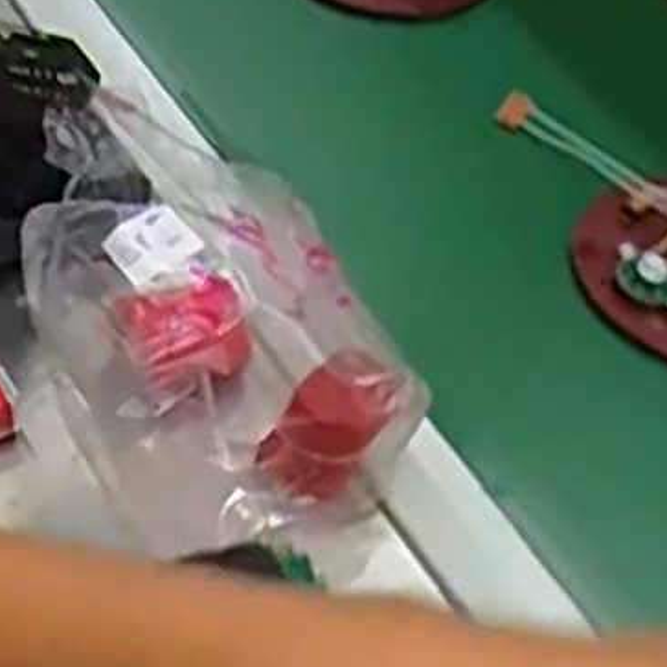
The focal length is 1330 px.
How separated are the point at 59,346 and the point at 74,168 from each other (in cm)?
7.5

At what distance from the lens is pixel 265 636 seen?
25.8cm

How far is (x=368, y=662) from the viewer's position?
254 millimetres

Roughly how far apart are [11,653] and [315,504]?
242 mm

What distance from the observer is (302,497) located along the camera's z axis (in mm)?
501

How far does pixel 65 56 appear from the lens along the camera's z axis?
562 millimetres

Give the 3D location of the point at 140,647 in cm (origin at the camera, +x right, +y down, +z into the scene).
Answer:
(-3.9, 6.3, 26.3)

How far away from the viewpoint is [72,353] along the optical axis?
0.540m

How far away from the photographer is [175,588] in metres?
0.269

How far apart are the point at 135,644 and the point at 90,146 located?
1.097 ft

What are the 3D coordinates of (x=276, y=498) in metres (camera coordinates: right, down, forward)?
(-0.021, 0.062, 0.498)

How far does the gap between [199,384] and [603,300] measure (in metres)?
0.224

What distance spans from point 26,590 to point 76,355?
26.7 cm

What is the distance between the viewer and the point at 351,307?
1.657 ft

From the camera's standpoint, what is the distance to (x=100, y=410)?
1.720 ft

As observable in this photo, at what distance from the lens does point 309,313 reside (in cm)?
48.2

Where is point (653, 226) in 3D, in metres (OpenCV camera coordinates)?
(0.145, -0.048, 0.634)
